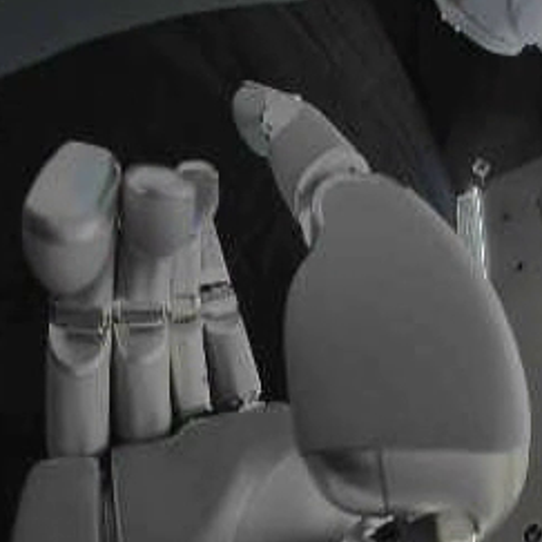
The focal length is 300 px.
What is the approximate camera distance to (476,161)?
2697mm

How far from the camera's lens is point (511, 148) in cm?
242.5

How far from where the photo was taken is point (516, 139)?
7.684ft

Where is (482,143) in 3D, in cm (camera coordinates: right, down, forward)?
(220.5, -99.9, 254.0)

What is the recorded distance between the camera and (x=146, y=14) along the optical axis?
0.293 metres

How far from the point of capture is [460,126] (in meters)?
2.528

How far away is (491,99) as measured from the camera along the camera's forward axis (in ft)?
7.270

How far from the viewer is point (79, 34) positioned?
0.231 metres

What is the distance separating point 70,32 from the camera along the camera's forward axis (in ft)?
0.714

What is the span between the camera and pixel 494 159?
102.00 inches
